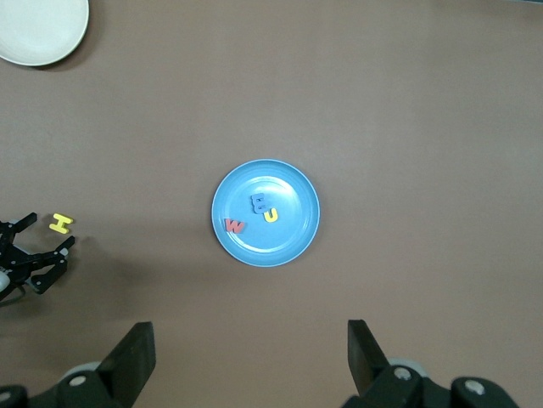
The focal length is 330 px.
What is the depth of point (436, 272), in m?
0.653
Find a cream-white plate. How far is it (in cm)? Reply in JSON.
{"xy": [38, 35], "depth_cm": 57.1}
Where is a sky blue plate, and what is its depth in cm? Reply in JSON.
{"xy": [297, 242], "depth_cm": 61.9}
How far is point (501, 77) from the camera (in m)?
0.635
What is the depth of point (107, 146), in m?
0.598
